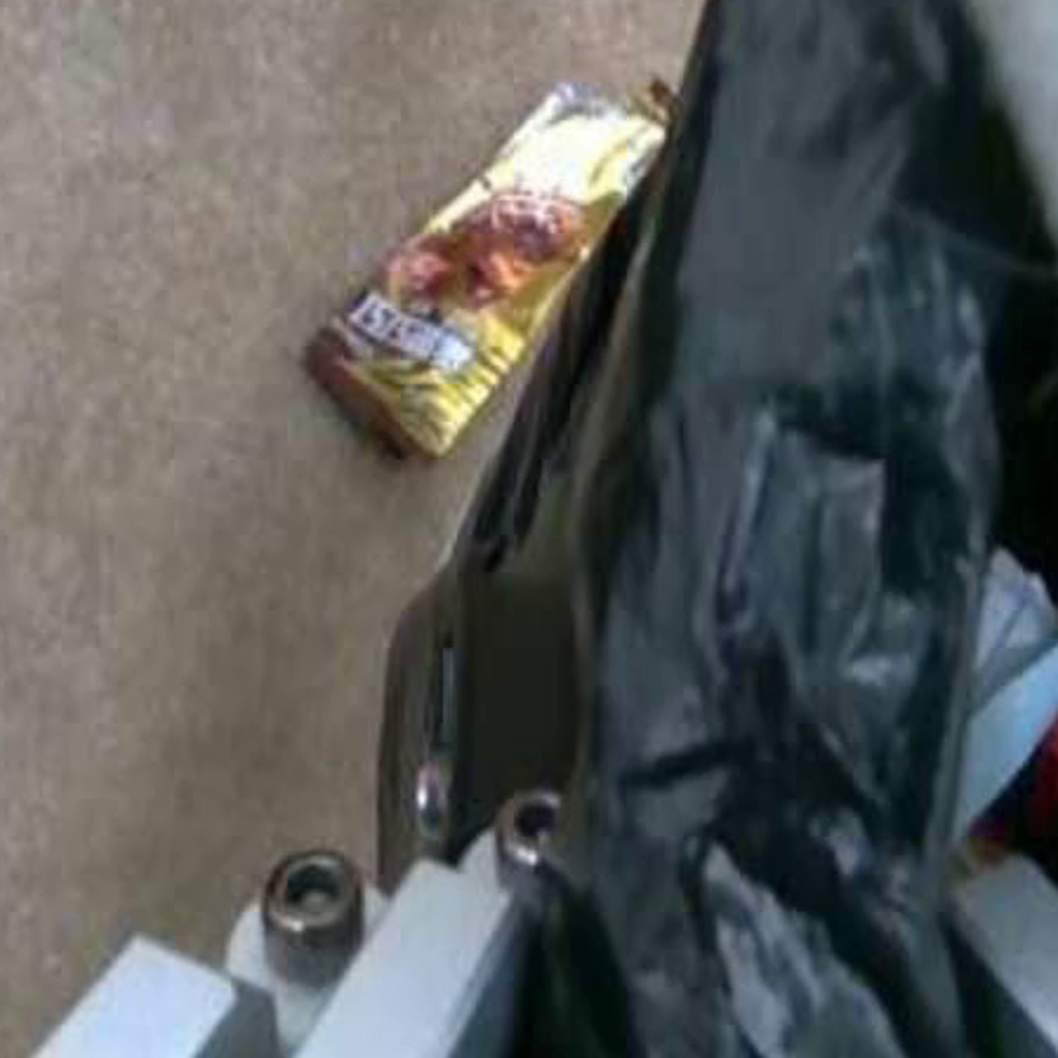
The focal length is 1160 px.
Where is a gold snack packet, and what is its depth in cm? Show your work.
Position in the image: (463, 298)
Endpoints: (358, 421), (618, 103)
Span in pixels = √((618 − 358)² + (421 − 103)²) = 411 px
True span ≈ 17.6 cm
Depth = focal length × true span / span in pixels = 1160 × 17.6 / 411 = 49.7 cm
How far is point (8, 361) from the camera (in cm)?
47.1
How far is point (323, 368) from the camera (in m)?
0.502
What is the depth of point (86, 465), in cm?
47.0
